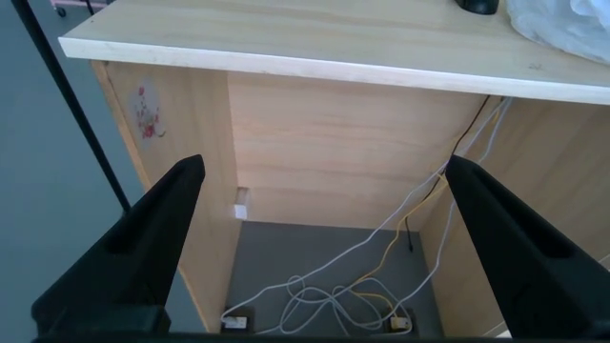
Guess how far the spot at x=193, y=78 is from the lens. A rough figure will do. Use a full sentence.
From where the picture was taken, the spot at x=193, y=78 is about 20 inches away.
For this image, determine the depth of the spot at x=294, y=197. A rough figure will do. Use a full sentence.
From the lens, the spot at x=294, y=197 is about 42 inches away.
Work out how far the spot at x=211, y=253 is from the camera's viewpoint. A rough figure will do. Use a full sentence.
As far as I can tell, the spot at x=211, y=253 is 30 inches from the camera.
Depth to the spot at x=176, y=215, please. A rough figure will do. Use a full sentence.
The range from the camera to the spot at x=176, y=215 is 4 inches.
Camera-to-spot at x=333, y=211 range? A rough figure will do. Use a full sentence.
The distance from the camera to the spot at x=333, y=211 is 44 inches.
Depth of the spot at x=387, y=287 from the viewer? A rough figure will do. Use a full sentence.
Along the camera's viewing axis, the spot at x=387, y=287 is 42 inches out.
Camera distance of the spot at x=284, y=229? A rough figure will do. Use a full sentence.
The spot at x=284, y=229 is at a depth of 46 inches.
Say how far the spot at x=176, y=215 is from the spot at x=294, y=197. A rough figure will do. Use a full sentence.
distance from the spot at x=176, y=215 to the spot at x=294, y=197 is roughly 38 inches
